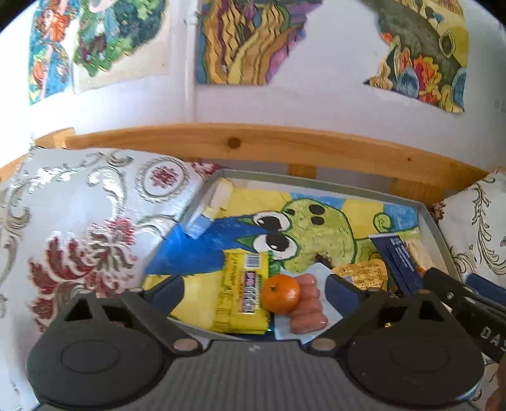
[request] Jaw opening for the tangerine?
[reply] Approximately 36mm
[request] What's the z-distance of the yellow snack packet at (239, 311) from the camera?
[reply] Approximately 207mm
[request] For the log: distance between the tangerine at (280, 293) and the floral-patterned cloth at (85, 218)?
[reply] Approximately 228mm
